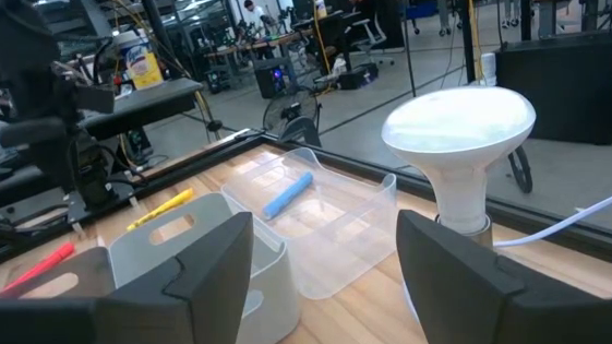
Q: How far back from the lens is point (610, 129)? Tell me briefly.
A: The range from the camera to point (610, 129) is 6.1 ft.
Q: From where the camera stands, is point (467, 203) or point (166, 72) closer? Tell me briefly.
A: Point (467, 203) and point (166, 72) differ in depth, and the closer of them is point (467, 203).
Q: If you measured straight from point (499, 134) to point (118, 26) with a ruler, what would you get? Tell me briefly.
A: The real-world distance between point (499, 134) and point (118, 26) is approximately 4.9 ft.
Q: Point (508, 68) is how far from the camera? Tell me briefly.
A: Looking through the camera, point (508, 68) is about 6.9 ft away.
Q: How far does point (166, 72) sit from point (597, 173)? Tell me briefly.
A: The 3D distance between point (597, 173) and point (166, 72) comes to 6.7 ft.
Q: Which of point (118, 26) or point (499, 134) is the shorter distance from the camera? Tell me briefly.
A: For point (118, 26) versus point (499, 134), closer to the camera is point (499, 134).
